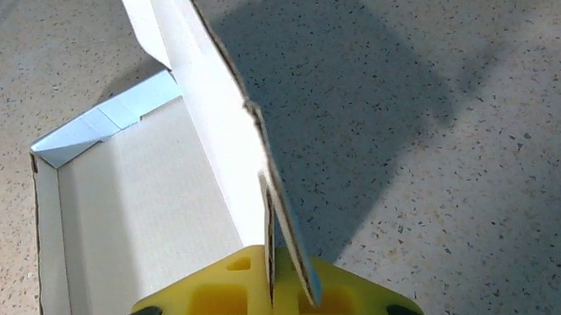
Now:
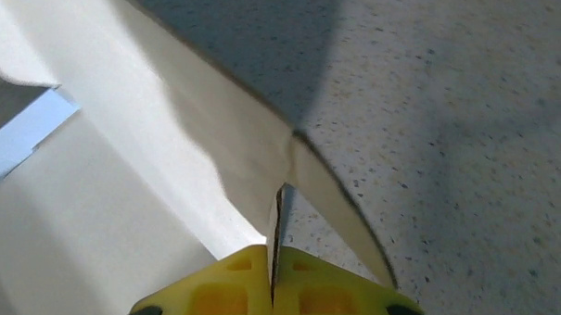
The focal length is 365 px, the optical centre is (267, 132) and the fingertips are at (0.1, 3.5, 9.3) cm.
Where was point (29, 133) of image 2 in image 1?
[140, 103]
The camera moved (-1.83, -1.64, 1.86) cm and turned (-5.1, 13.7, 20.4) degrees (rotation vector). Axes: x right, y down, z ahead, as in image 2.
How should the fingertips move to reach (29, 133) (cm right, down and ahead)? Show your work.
Match in image 1: (140, 103)
Lens distortion: small
Without the rotation = (140, 103) rotated by (5.1, -13.7, -20.4) degrees = (23, 134)
Parallax in x = 23 − 29 = -6 px, too small to triangulate
Depth by eye ≈ 25.4 cm
Right of the camera ≈ -16.8 cm
Down from the camera ≈ 0.1 cm
Offset = (right, down, depth) − fingertips = (-16.8, 0.1, 25.4) − (0.1, 3.5, 9.3) = (-16.9, -3.4, 16.1) cm
Between the fingers? no
